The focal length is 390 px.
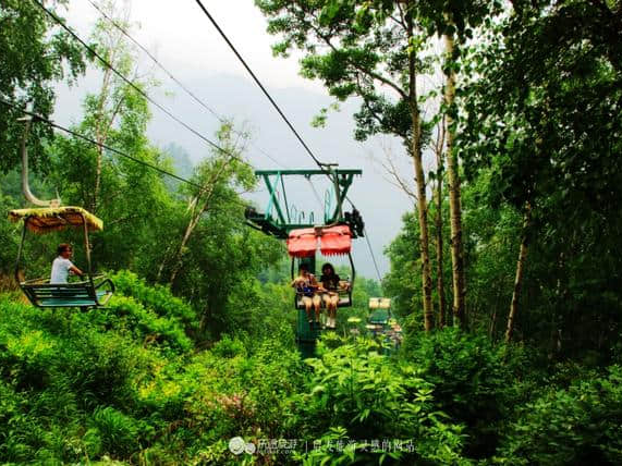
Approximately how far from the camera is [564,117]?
11.4 feet

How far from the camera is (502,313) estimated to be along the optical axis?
23.8 metres

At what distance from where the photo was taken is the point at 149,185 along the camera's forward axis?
18.2 metres

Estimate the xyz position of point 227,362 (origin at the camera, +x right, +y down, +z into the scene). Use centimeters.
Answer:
(-192, 296, 890)

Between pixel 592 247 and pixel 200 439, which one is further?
pixel 200 439

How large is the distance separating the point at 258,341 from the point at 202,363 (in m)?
4.45

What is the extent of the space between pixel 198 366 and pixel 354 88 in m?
8.54

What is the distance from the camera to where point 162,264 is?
22.6 metres

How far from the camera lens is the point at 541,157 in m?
3.41

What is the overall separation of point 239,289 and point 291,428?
24.4m

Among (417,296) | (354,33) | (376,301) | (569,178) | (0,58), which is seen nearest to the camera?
(569,178)

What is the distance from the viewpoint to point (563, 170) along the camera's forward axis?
3.24 m

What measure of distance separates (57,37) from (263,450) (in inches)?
760

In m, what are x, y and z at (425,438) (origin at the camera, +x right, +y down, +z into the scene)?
(1.12, 2.02, 3.76)

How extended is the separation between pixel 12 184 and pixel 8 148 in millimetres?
49121

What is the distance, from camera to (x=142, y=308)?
425 inches

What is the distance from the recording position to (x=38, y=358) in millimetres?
6436

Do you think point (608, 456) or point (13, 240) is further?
point (13, 240)

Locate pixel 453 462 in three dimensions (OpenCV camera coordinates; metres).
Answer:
(1.40, 2.25, 3.76)

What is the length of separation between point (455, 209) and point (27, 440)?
8.42m

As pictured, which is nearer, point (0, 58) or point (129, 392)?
point (129, 392)

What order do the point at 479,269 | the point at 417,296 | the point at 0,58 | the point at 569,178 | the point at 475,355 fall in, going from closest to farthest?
the point at 569,178 < the point at 475,355 < the point at 0,58 < the point at 479,269 < the point at 417,296

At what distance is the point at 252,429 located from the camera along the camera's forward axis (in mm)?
4901
